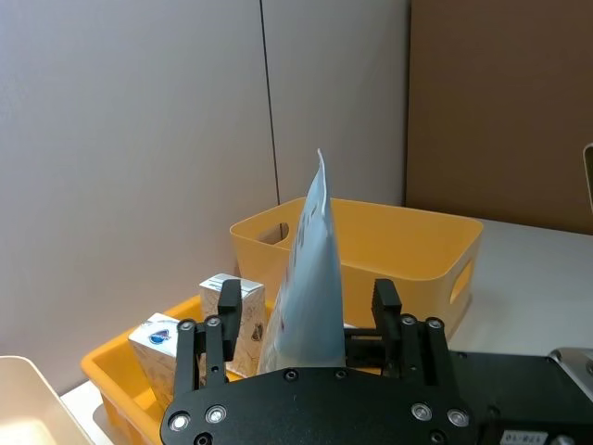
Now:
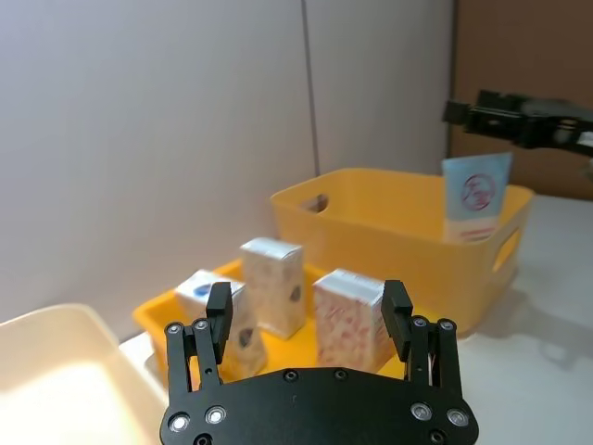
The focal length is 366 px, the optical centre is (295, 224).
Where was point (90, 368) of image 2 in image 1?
[26, 427]
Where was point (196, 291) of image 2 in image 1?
[152, 338]
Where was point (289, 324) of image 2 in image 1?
[251, 363]
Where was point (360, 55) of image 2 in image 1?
[318, 88]
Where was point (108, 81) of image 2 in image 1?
[56, 112]
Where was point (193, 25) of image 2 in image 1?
[149, 57]
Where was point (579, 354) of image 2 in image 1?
hidden
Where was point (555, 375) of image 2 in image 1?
hidden
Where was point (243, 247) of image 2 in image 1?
[202, 284]
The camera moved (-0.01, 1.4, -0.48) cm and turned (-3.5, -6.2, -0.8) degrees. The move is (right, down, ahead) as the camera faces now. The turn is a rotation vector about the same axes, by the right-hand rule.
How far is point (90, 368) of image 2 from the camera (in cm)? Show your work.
In image 1: (26, 427)
Lens distortion: small
Corrected for the turn = (26, 427) rotated by (3.5, 6.2, 0.8) degrees = (87, 383)
Parallax in y = 383 - 368 = 15 px
Pixels from centre = 383 - 224 = 159 px
Depth = (focal length * move down - pixels from centre * move ahead) / parallax = (366 * 1.4 - 159 * (-0.48)) / 15 = (512.4 - (-76.32)) / 15 = 588.72 / 15 = 39.2 cm
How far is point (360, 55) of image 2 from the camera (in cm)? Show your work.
In image 1: (318, 88)
Lens distortion: small
Corrected for the turn = (318, 88) rotated by (3.5, 6.2, 0.8) degrees = (361, 61)
Parallax in y = 61 - 55 = 6 px, too small to triangulate
Estimated depth ~ 61.1 cm
